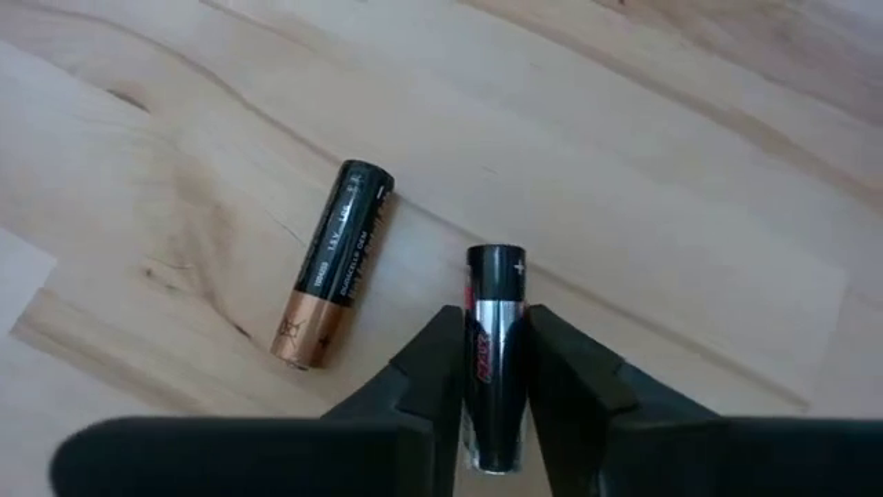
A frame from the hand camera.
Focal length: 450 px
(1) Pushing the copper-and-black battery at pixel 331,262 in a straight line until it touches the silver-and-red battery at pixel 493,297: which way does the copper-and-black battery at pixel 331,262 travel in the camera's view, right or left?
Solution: right
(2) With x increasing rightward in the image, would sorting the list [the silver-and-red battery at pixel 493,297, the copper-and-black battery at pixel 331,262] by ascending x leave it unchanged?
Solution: no
